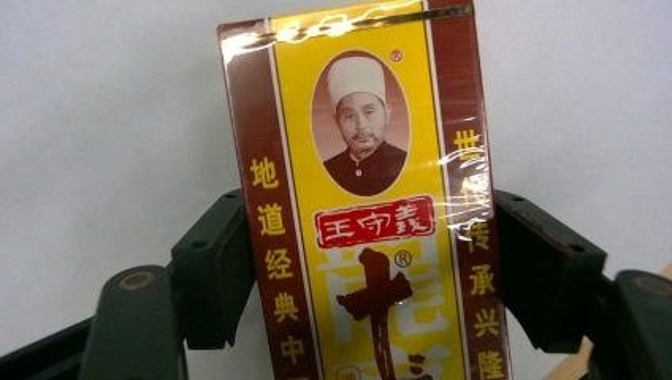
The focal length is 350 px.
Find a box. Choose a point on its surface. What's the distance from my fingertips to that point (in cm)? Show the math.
Where the fingertips would meet: at (365, 213), depth ≈ 11.4 cm
Box: at (355, 89), depth ≈ 7.1 cm
Ahead = object depth − fingertip depth = 7.1 − 11.4 = -4.3 cm
Right of the fingertips ≈ -0.6 cm
Down from the fingertips ≈ -2.8 cm
Straight-line distance = √(ahead² + right² + down²) = √((-4.3)² + (-0.6)² + (-2.8)²) = 5.2 cm
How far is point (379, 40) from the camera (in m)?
0.07
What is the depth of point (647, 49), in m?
0.10
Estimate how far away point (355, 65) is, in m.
0.07
